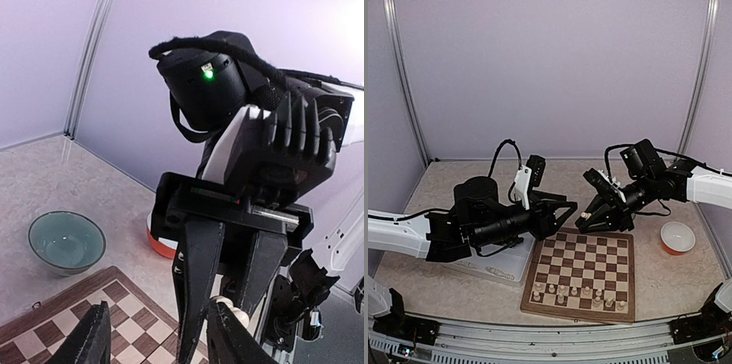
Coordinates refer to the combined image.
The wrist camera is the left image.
1. Distance between end-effector fingertips and the teal bowl at pixel (67, 241) (centimeters)?
about 35.8 cm
